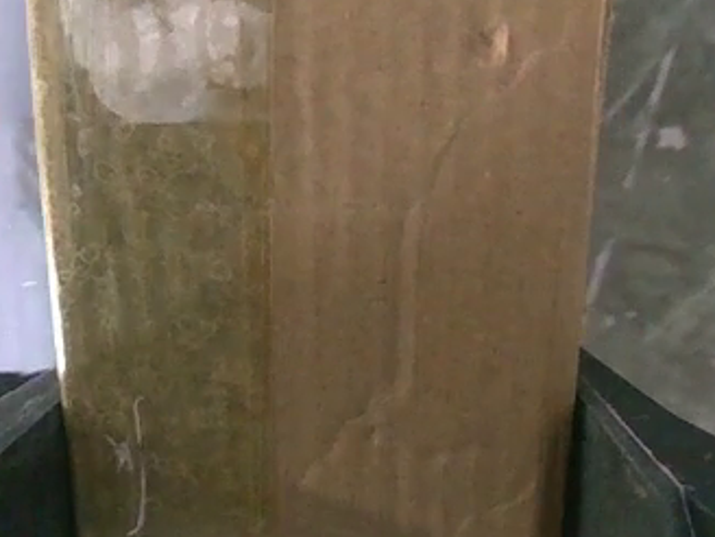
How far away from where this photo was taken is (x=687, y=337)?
0.842 ft

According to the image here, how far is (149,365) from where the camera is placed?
0.361ft

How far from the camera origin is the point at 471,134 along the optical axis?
10.2 cm

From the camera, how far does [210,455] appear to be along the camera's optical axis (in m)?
0.112

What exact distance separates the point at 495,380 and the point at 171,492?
0.041m

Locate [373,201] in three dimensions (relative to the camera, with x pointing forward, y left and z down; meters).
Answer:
(0.104, -0.002, -0.007)

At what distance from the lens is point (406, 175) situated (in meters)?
0.103

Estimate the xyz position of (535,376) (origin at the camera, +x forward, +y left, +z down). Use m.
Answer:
(0.110, -0.021, 0.013)

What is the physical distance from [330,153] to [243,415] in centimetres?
3.2

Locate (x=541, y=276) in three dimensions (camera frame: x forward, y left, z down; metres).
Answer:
(0.107, -0.021, 0.001)

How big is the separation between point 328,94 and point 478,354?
1.35 inches

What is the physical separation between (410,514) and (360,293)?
0.094 feet

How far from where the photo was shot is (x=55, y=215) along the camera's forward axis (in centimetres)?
10.7

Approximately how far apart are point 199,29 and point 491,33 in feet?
0.100

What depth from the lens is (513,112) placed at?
0.101 m

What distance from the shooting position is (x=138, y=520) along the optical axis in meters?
0.116

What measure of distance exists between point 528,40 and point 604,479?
0.048 metres

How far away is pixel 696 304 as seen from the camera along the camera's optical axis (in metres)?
0.251
